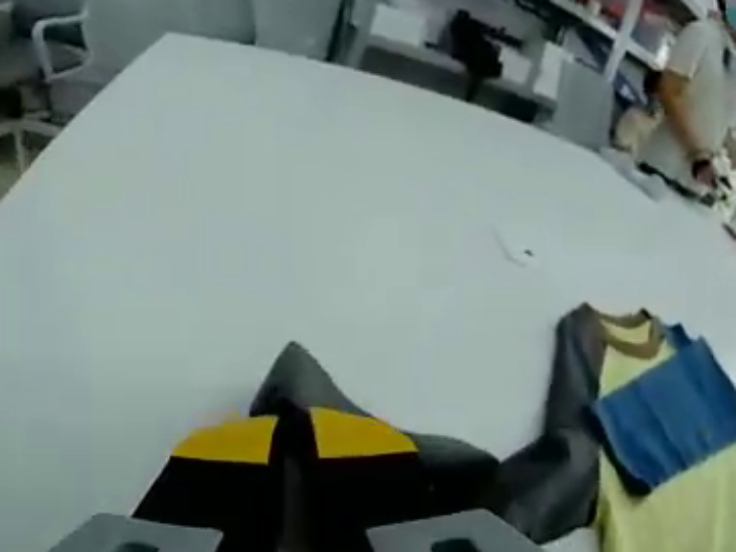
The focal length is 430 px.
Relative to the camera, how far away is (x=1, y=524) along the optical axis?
10.6 cm

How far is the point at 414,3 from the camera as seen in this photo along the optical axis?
186.3cm

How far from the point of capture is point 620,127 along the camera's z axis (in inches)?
89.47

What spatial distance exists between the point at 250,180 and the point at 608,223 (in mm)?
569

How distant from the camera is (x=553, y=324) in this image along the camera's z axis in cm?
35.6

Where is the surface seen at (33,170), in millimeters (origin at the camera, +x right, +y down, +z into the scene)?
(-269, -79, 268)

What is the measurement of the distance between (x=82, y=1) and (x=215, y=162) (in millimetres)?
1459

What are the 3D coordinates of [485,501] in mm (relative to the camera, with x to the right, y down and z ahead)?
(63, 115, 194)

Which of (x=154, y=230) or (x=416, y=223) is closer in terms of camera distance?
(x=154, y=230)

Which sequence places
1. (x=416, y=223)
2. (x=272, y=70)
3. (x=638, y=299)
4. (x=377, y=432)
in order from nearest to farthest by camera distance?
(x=377, y=432) → (x=416, y=223) → (x=638, y=299) → (x=272, y=70)

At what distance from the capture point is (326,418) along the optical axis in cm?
10.4

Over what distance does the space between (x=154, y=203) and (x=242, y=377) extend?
16.4 cm

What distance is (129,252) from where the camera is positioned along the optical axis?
9.84 inches

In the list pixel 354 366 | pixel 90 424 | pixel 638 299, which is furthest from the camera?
pixel 638 299

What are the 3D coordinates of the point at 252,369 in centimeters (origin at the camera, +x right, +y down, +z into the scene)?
(-6.0, 5.1, 22.4)

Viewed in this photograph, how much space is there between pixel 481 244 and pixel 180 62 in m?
0.516

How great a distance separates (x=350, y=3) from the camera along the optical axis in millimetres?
2018

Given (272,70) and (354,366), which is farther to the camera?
(272,70)

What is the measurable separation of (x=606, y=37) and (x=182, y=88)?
9.885 feet

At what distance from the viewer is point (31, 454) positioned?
0.447ft

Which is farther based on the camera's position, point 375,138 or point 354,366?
point 375,138

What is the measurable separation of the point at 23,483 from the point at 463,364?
260 millimetres

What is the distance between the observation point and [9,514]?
0.367 feet
